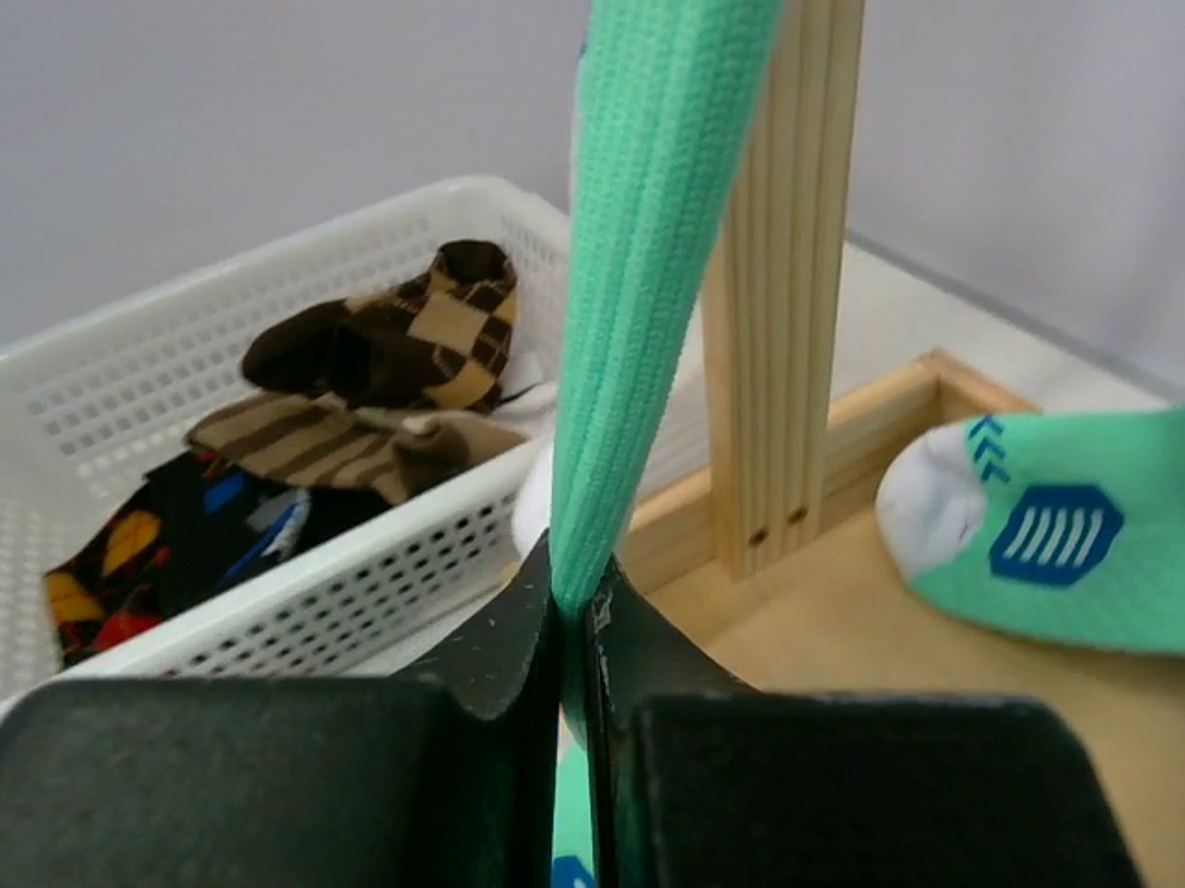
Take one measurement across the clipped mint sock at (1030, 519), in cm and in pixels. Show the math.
Actual size: about 8.7 cm
Edge pixels: (1030, 417), (1030, 635)
Size in the image = 635 - 417 = 218 px
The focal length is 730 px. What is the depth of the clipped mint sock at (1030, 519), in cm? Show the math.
Depth = focal length * actual size / size in the image = 730 * 8.7 / 218 = 29.1 cm
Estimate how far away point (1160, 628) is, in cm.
23.4
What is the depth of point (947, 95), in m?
0.438
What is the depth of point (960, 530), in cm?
31.1
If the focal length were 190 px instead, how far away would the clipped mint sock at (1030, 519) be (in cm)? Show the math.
Depth = focal length * actual size / size in the image = 190 * 8.7 / 218 = 7.6 cm
